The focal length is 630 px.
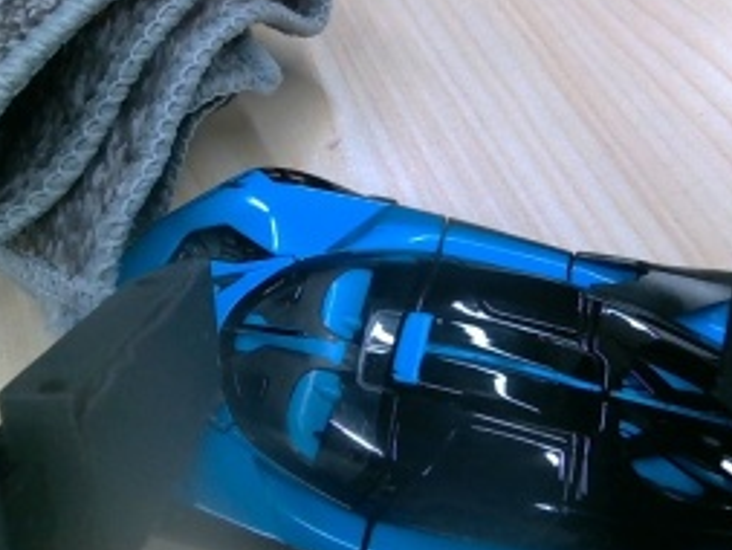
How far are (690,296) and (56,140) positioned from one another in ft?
0.371

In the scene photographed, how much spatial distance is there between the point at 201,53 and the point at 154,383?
0.207 feet

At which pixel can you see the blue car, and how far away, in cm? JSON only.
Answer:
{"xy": [452, 400], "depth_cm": 9.1}

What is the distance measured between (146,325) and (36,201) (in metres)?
0.052

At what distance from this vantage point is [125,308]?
7.7 centimetres

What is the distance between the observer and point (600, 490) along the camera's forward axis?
8.7 centimetres

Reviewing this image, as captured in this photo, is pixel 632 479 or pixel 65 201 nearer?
pixel 632 479

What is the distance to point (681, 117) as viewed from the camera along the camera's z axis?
160 millimetres

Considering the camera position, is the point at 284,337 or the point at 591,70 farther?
the point at 591,70

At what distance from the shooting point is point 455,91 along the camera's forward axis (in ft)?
0.539

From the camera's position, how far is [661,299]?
10.4 centimetres

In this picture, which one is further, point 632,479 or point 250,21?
point 250,21

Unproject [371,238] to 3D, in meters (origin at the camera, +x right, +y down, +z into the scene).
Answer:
(0.001, -0.007, 0.116)

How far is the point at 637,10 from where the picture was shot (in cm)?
17.9

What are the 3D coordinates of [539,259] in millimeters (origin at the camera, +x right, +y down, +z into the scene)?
(32, -3, 112)

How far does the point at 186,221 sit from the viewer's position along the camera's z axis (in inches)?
4.86

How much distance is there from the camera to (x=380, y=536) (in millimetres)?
93

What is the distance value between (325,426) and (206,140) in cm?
8.8
